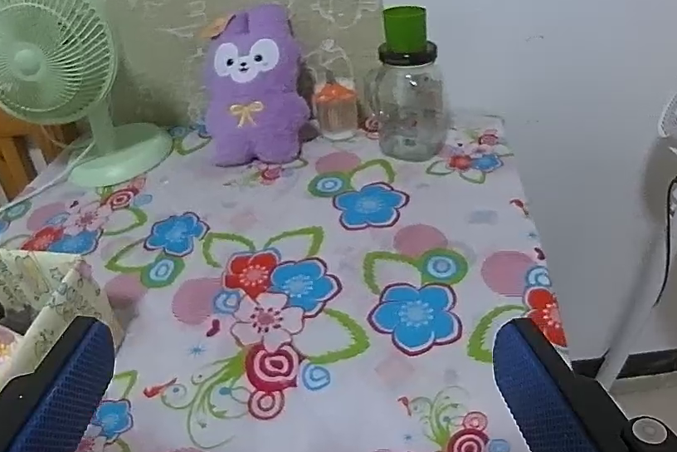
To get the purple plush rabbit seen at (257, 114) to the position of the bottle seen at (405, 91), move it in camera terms 181 mm right, 21 mm up and 57 mm back.
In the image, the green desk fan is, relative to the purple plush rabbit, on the left.
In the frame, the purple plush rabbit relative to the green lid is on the left.
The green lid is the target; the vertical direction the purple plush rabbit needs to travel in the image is up.
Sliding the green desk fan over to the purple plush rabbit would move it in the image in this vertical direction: down.
